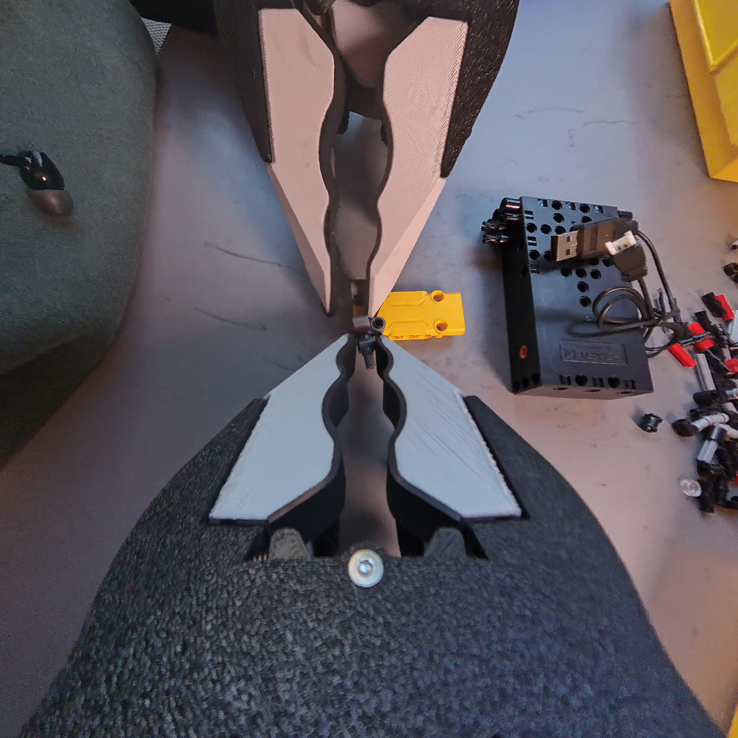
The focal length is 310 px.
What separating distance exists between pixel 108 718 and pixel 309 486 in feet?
0.131

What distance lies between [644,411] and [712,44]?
253 millimetres

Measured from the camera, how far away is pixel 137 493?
0.441ft

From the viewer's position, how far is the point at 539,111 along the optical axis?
21.6cm

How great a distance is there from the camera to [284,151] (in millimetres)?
115

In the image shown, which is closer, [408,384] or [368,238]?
[408,384]

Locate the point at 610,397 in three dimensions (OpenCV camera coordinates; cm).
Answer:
(12.3, 1.5, 15.9)

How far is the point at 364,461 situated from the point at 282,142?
135mm

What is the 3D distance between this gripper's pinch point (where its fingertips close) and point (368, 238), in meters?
0.065

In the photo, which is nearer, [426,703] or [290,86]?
[426,703]

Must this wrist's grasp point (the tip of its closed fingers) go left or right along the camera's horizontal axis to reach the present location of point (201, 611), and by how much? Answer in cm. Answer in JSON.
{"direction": "left", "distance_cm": 2.5}

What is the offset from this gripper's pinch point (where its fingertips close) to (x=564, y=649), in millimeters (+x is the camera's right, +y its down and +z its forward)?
(27, 54, -109)

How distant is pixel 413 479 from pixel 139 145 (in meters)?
0.212

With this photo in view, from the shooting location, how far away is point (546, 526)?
62mm

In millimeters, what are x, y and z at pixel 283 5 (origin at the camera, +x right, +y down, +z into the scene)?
(-27, -114, 97)

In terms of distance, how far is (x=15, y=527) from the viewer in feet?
0.415

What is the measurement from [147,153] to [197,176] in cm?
2.4

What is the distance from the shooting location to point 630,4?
0.257 meters

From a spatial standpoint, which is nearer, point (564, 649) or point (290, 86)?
point (564, 649)

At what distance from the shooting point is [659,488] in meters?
0.160

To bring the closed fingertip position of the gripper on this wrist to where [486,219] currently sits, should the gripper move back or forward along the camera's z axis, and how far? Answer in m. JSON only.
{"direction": "forward", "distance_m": 0.037}

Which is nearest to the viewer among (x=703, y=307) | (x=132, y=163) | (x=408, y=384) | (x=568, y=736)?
(x=568, y=736)

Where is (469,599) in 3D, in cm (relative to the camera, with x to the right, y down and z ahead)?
(1.6, 3.6, 4.8)

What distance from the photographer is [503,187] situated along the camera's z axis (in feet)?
0.646

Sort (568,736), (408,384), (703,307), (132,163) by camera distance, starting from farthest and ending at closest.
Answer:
(703,307), (132,163), (408,384), (568,736)

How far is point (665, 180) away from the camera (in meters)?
0.213

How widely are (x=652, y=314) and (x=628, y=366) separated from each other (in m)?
0.028
